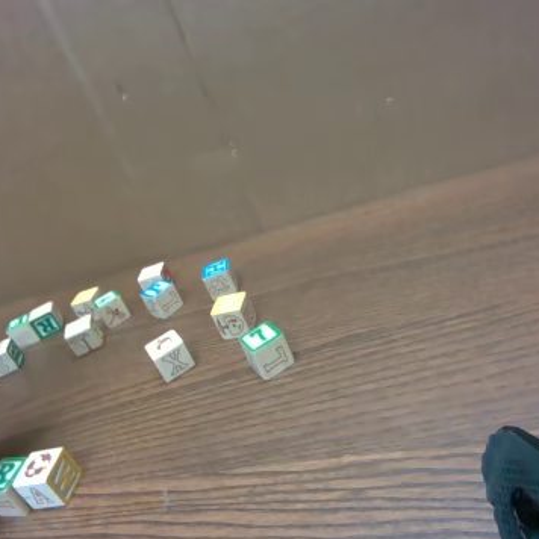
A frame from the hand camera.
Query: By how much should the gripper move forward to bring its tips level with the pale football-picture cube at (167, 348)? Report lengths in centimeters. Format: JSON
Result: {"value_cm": 29.2}
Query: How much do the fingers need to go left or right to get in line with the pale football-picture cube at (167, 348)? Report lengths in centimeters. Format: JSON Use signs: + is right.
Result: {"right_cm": -7.6}
